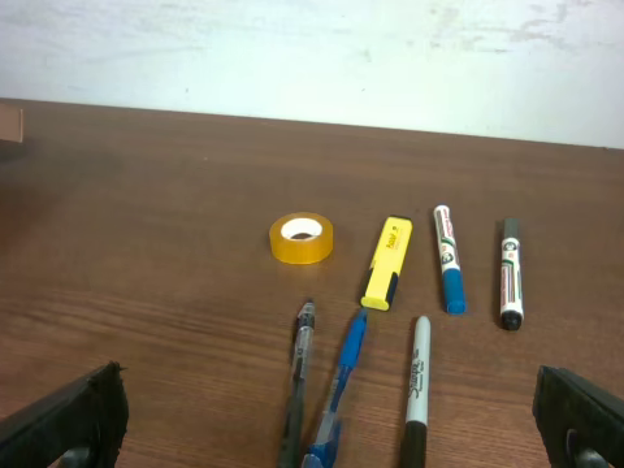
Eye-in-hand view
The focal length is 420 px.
Which one is deeper in the image, point (442,222) or the pens at (341,382)?
(A) point (442,222) (B) the pens at (341,382)
A

For this image, is point (386,261) less than 23 cm away from the camera?
(A) Yes (B) No
B

Is point (355,239) at a shallower depth than point (17,328)?
(A) No (B) Yes
A

Where along the depth axis is point (286,317), counting from the camera?
(A) 32 cm (B) 18 cm
A

which one closer to camera, point (362,252) or point (337,398)?
(A) point (362,252) (B) point (337,398)
B

Using depth, how far is point (362,252) from the pens at (341,382)?
(A) 113 cm (B) 14 cm (C) 56 cm (D) 28 cm
B

